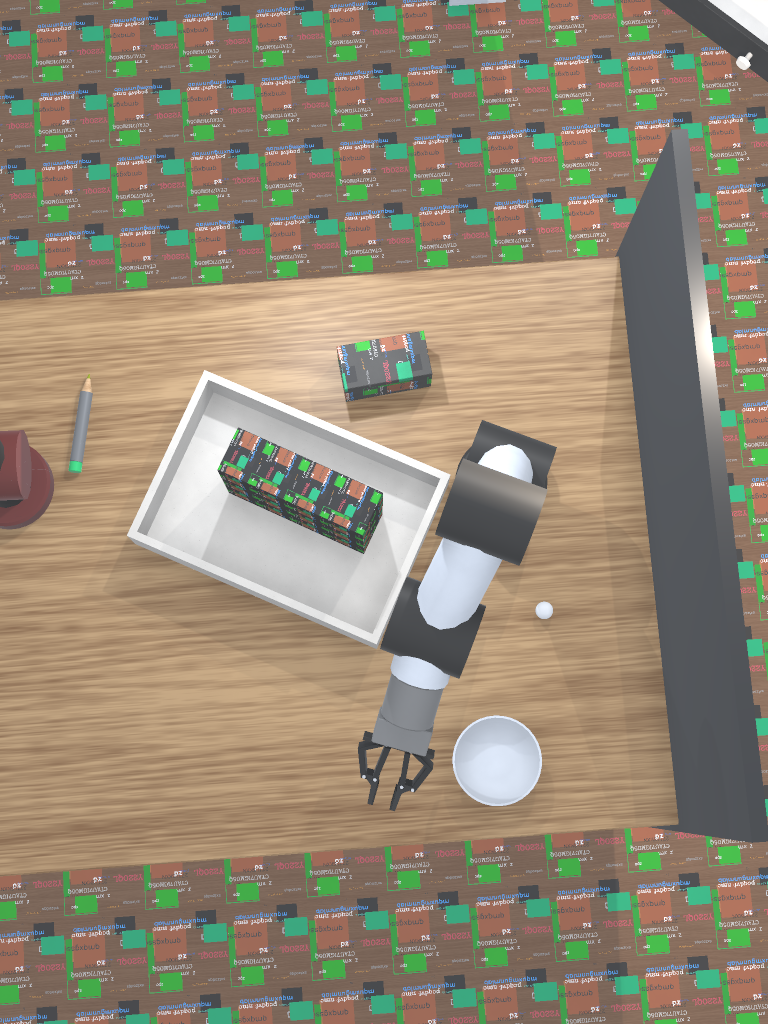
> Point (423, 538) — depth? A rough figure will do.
220cm.
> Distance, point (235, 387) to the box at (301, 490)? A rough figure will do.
22cm.
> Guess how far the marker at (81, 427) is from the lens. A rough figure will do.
226cm.
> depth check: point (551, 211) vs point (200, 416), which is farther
Point (551, 211).
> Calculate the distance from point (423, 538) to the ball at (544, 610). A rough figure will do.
20cm.
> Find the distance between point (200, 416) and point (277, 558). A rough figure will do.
24cm.
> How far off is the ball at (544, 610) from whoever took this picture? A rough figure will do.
221cm.
